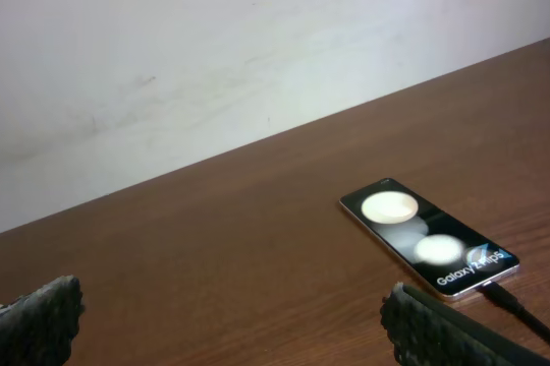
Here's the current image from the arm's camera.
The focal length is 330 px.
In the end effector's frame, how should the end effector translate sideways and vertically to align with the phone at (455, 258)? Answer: 0.184 m right, 0.108 m down
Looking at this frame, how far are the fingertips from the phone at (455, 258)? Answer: 0.262 m
